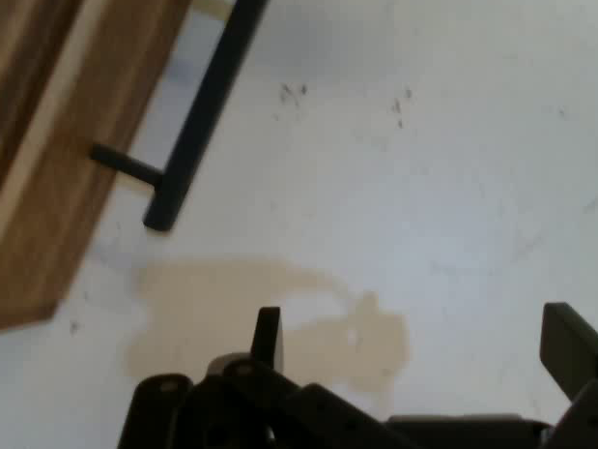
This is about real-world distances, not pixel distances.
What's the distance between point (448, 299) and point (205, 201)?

17.0 cm.

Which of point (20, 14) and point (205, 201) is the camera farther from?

Point (205, 201).

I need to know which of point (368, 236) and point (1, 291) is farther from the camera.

Point (368, 236).

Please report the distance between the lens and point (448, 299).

37.7 cm.

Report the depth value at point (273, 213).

38.4 cm.

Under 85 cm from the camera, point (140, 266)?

Yes.

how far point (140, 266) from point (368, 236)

15.0 cm.

